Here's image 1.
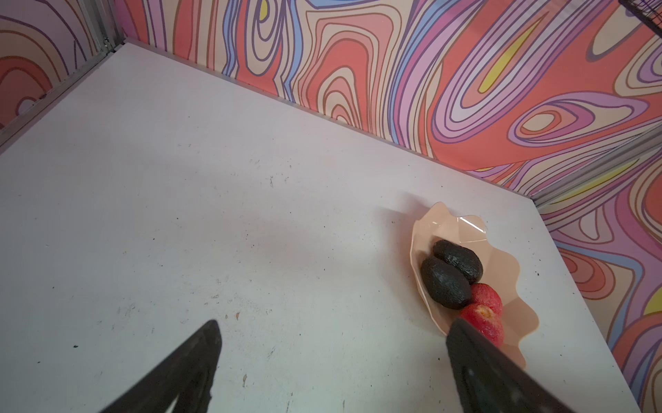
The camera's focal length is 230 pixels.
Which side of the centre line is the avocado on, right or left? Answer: right
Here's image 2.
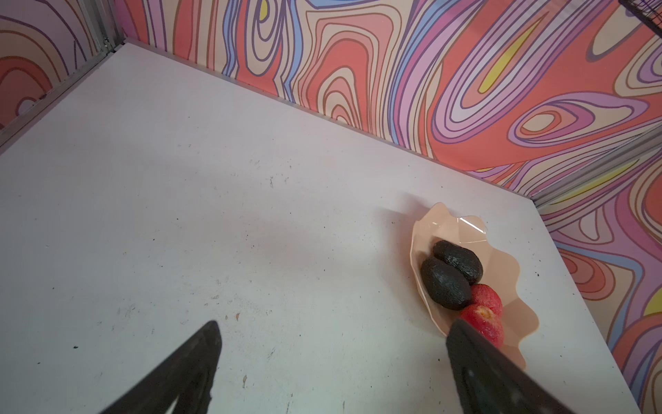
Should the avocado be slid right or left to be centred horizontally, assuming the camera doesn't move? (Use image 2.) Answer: left
